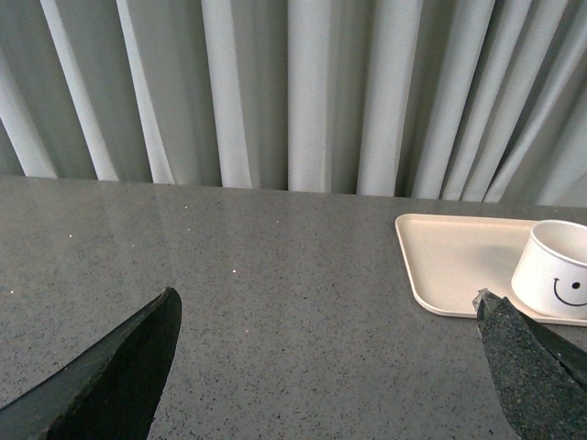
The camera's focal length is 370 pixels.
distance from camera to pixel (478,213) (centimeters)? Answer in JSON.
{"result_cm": 64.2}
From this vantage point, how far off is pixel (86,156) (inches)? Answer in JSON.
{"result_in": 29.2}
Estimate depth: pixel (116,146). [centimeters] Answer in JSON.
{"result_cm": 69.2}
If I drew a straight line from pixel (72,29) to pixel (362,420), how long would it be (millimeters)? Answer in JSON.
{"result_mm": 668}
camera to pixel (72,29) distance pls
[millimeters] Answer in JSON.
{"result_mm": 563}
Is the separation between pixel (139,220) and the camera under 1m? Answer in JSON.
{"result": true}
